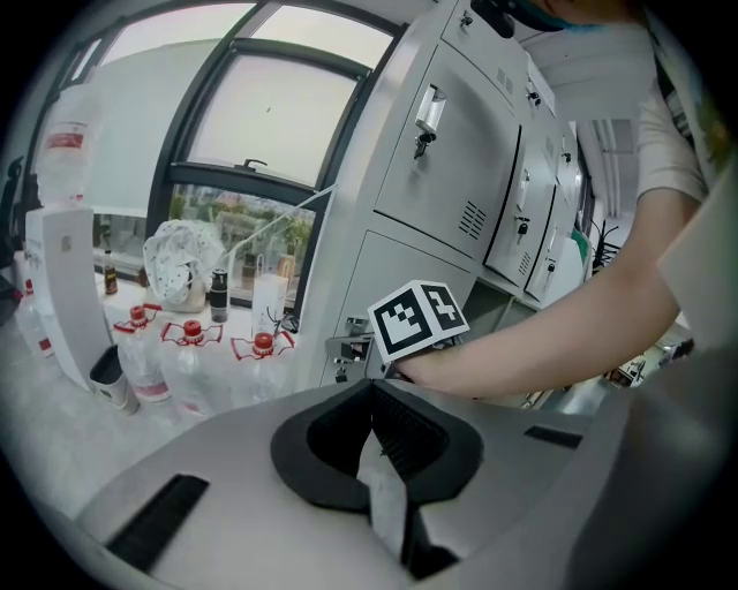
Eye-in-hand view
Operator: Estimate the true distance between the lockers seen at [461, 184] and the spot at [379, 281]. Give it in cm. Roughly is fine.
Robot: 24 centimetres.
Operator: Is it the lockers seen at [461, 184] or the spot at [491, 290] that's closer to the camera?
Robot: The lockers seen at [461, 184].
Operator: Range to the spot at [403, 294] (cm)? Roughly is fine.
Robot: 17 centimetres.
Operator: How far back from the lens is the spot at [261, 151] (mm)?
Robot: 645 millimetres.
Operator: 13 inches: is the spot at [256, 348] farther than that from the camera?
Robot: Yep.
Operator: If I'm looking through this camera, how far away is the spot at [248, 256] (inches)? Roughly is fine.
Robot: 34 inches.
